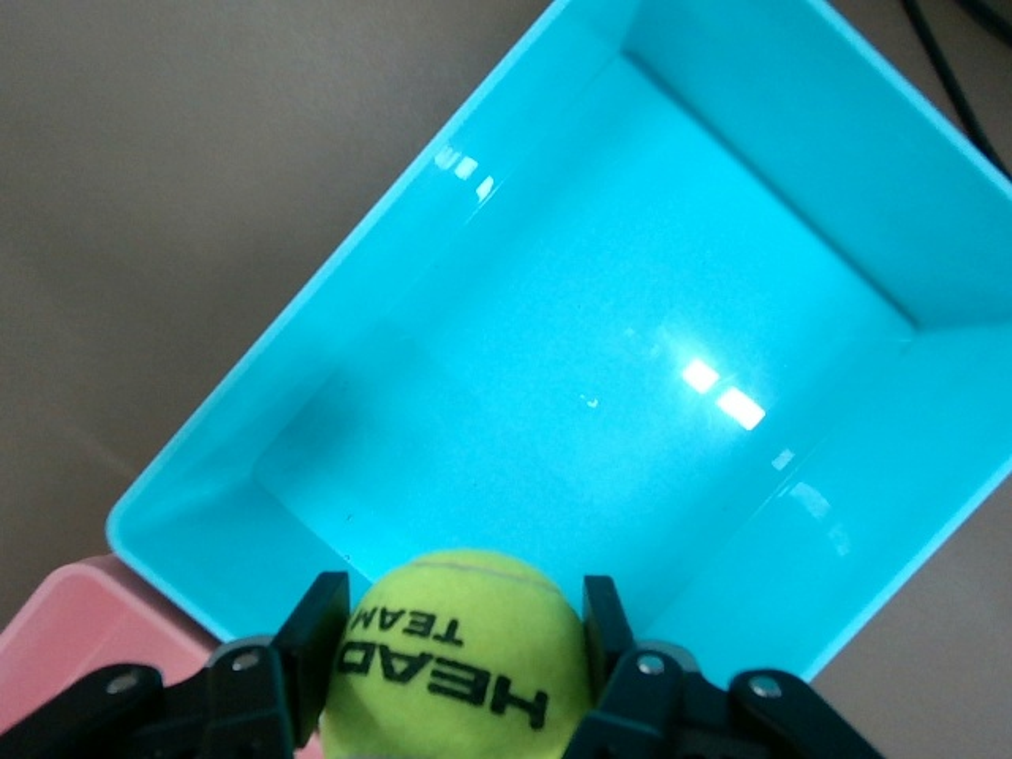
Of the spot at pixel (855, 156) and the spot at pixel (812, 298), the spot at pixel (855, 156) is higher.
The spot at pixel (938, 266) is 5.0 centimetres above the work surface.
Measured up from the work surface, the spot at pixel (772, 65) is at 7.0 centimetres.
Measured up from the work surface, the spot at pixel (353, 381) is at 0.0 centimetres.
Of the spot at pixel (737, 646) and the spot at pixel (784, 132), the spot at pixel (737, 646) is higher.
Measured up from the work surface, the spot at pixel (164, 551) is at 8.7 centimetres.
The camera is 32.5 centimetres above the work surface.
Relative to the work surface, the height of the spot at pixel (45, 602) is 9.6 centimetres.
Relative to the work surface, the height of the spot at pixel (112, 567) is 9.3 centimetres.
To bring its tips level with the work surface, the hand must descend 16.5 centimetres.
